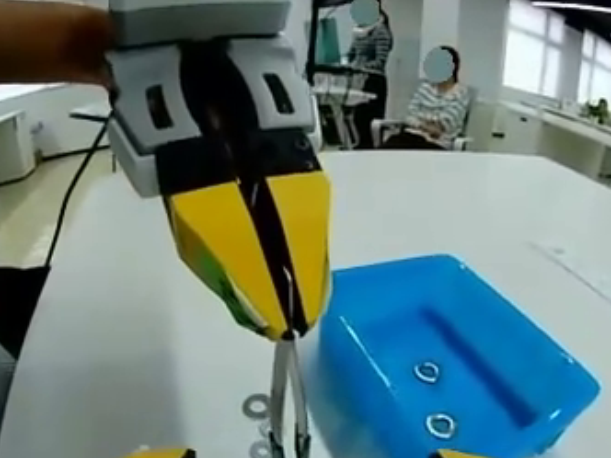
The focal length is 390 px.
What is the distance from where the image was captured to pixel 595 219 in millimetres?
570

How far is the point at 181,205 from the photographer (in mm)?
108

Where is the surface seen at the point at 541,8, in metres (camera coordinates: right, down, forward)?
(3.249, -3.279, 4.118)

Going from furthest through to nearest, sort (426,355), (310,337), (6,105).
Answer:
(6,105) → (310,337) → (426,355)

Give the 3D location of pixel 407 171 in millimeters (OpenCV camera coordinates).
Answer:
(191, -111, 714)

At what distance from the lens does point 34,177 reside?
131.12 inches

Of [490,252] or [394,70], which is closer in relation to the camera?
[490,252]

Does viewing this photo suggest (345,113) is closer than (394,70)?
Yes

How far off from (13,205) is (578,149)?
4885 mm

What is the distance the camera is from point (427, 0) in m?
3.738

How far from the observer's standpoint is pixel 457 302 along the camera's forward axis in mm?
286

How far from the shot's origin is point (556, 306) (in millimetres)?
326

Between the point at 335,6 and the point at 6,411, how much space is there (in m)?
2.041

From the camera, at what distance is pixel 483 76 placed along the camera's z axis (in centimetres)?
378.4

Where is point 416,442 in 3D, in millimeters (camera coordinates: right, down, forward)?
(51, 97, 154)

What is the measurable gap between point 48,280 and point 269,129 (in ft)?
1.109

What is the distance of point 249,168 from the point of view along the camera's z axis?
0.422ft

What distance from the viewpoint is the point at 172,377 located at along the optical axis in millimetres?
239

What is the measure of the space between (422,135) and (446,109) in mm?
221

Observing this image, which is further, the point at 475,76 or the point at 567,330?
the point at 475,76

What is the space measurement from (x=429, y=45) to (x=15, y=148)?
14.709ft

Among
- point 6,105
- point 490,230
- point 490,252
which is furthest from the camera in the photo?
point 6,105

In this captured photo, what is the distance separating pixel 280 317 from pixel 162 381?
17.8cm
